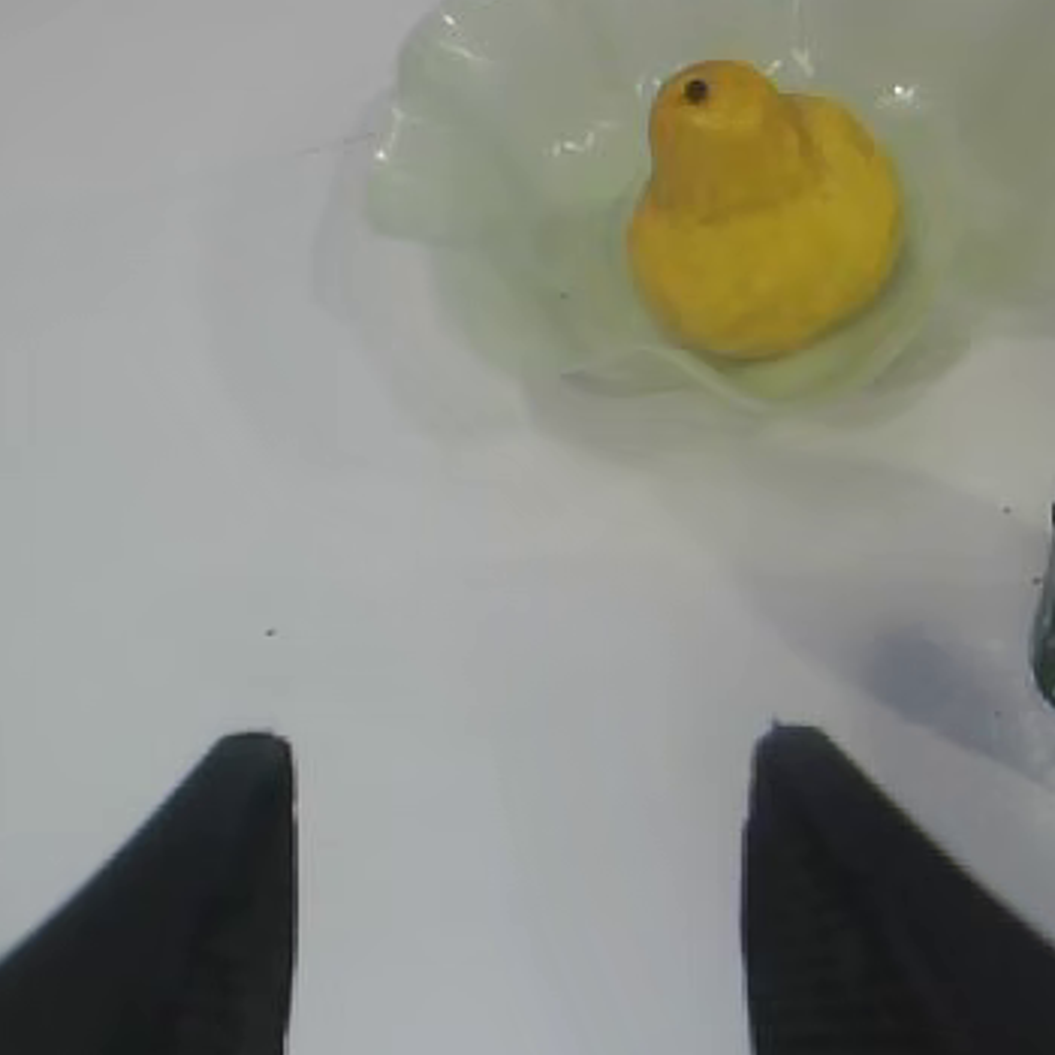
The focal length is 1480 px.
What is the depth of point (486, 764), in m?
0.367
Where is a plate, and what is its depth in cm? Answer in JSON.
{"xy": [489, 28], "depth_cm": 46.4}
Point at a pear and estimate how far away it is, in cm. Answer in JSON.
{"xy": [764, 215], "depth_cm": 38.1}
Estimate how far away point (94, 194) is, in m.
0.522
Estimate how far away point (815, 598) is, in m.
0.379
